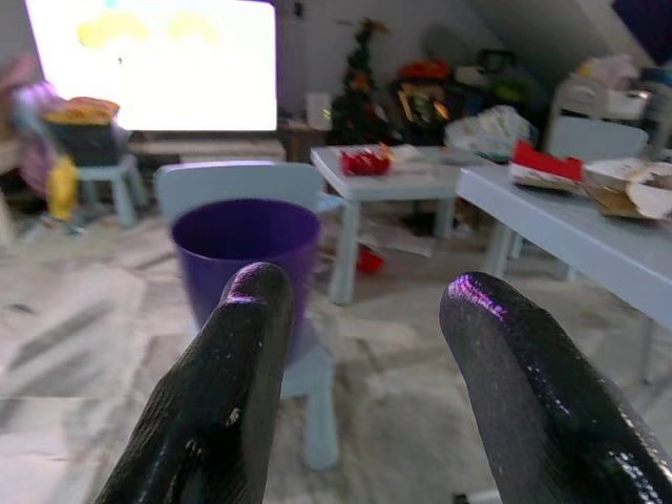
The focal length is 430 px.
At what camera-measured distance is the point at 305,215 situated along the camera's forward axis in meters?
0.868

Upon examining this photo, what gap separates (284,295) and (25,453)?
1.232 m

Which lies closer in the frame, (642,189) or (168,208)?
(642,189)

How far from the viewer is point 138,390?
116.4cm

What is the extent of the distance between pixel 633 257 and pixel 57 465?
1176mm

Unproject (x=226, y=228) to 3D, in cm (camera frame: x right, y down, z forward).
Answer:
(-23.6, -4.0, 89.7)

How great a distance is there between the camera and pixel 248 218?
0.909 m

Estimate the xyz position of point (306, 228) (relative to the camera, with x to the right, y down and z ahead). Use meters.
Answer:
(-0.067, -0.039, 0.871)

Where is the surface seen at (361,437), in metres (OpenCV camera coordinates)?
(0.058, 0.480, 1.070)

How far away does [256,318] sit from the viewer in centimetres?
7.3

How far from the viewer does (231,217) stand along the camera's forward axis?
2.939 feet

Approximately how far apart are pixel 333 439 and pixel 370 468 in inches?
4.76

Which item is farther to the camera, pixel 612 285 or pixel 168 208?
pixel 168 208

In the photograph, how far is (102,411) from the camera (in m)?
1.096

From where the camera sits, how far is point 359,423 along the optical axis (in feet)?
3.627

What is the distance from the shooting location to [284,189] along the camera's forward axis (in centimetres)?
99.1

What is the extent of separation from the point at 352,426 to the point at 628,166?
0.862 meters

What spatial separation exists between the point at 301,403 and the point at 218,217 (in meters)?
0.571

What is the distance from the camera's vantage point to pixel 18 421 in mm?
1059

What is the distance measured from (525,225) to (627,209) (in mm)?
112

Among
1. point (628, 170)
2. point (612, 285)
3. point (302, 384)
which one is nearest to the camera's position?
point (612, 285)

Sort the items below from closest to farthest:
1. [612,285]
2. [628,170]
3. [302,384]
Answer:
[612,285]
[628,170]
[302,384]
